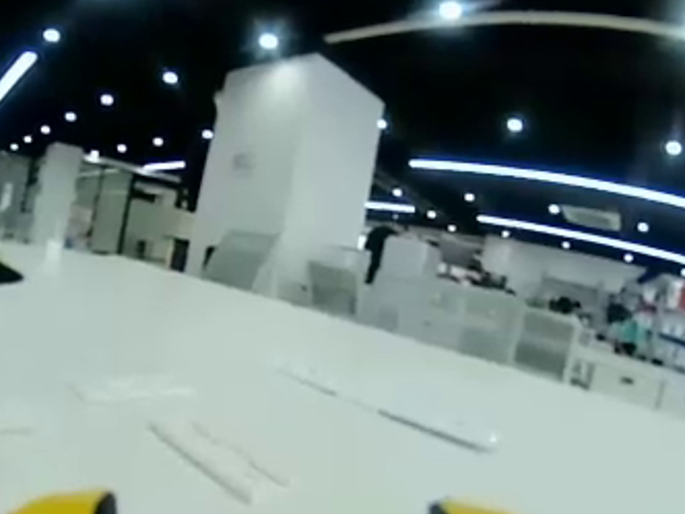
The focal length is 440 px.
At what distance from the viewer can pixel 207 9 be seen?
9.139ft

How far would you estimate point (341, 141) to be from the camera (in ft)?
11.232

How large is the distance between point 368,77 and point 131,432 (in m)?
3.912

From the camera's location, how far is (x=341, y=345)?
2.567 feet

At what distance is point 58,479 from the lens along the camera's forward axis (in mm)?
167

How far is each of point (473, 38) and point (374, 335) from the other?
110.45 inches

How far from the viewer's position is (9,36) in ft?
8.790

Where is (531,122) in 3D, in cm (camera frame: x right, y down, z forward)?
(190.9, -134.0, 390.2)

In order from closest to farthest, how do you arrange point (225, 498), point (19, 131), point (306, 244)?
1. point (225, 498)
2. point (306, 244)
3. point (19, 131)

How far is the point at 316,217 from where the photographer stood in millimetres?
3274

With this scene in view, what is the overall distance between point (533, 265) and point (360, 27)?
13.708ft

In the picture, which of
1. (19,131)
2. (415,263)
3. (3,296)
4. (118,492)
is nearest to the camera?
(118,492)

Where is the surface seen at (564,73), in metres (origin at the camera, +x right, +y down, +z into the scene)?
(1.857, -1.503, 2.994)

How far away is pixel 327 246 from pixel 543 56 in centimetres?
228.5

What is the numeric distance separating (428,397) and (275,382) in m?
0.208

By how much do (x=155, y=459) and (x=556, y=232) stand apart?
621.5 centimetres

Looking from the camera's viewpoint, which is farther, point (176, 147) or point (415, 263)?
point (176, 147)

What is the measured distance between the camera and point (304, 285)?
304.3 cm

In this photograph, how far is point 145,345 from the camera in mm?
475

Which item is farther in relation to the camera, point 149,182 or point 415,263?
point 149,182

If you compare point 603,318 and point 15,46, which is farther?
point 603,318

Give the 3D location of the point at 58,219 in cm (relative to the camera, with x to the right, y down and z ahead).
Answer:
(-379.8, -59.1, 498.2)

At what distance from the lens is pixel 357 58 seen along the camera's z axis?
3465 mm
